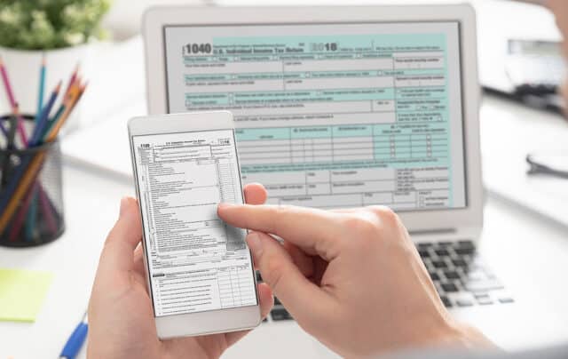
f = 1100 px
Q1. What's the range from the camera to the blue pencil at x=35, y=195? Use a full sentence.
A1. The range from the camera to the blue pencil at x=35, y=195 is 89.5 centimeters.

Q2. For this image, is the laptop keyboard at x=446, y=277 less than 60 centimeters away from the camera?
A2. No.

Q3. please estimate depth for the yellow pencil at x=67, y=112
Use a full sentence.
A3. The camera sees the yellow pencil at x=67, y=112 at a depth of 89.9 centimeters.

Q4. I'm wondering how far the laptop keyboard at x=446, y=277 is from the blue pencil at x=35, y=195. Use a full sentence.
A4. The vector from the blue pencil at x=35, y=195 to the laptop keyboard at x=446, y=277 has a length of 33.9 centimeters.

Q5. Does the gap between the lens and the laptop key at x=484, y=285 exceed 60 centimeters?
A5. Yes.

